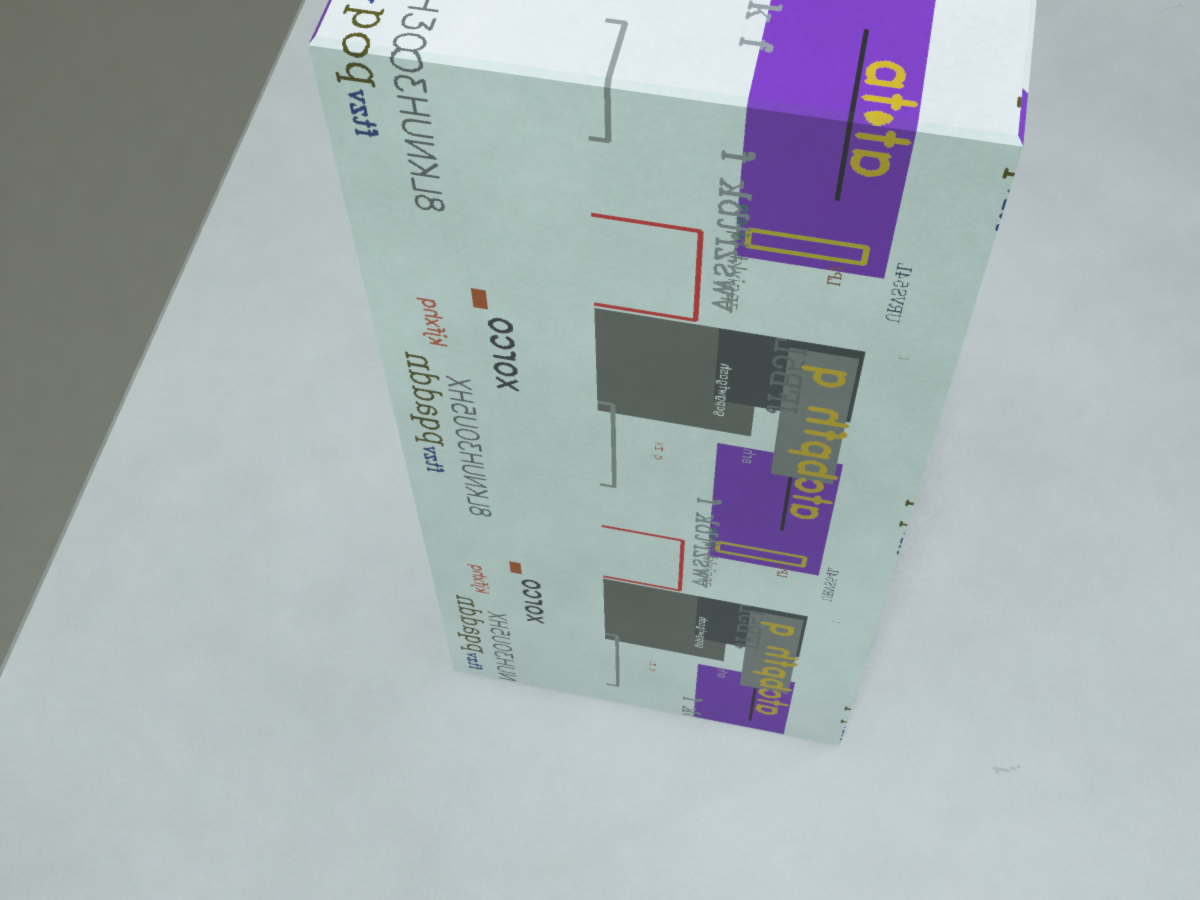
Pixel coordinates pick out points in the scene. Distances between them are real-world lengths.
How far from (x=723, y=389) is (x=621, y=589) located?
70 millimetres

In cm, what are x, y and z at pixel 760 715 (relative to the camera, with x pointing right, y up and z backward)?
(3.3, -5.4, -31.1)

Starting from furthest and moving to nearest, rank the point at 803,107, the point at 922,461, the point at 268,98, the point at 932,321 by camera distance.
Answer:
the point at 268,98 > the point at 922,461 > the point at 932,321 > the point at 803,107

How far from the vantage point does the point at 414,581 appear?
0.34 m

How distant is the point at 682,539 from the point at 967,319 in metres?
0.08

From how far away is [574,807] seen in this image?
309mm

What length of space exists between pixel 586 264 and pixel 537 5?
0.117 ft

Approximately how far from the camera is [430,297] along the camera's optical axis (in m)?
0.21

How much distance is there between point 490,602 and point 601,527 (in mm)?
43

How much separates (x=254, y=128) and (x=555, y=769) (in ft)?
0.67

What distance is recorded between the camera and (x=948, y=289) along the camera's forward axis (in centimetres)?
19.0

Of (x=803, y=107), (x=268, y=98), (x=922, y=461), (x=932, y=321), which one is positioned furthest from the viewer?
(x=268, y=98)

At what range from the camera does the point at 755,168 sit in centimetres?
17.9

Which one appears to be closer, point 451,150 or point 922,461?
point 451,150

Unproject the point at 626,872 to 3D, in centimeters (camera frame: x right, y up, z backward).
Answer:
(0.5, -8.4, -30.2)

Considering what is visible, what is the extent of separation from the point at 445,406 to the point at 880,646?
13.3cm

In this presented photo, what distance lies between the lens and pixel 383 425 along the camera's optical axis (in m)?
0.36

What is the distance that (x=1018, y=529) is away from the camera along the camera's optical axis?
343 millimetres

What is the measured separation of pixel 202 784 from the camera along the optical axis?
0.31 meters

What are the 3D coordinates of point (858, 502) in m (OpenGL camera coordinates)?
(0.040, -0.008, -0.235)

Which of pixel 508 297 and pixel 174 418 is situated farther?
pixel 174 418

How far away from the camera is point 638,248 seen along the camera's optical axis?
19.6cm
